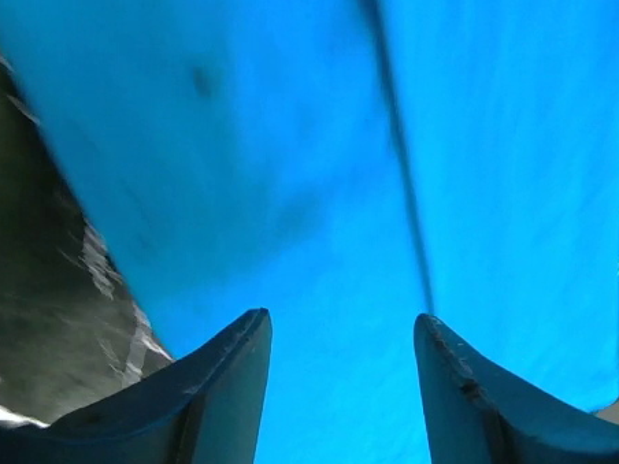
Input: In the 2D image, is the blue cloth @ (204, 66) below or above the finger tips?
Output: above
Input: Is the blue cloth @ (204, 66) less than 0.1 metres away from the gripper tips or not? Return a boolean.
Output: true
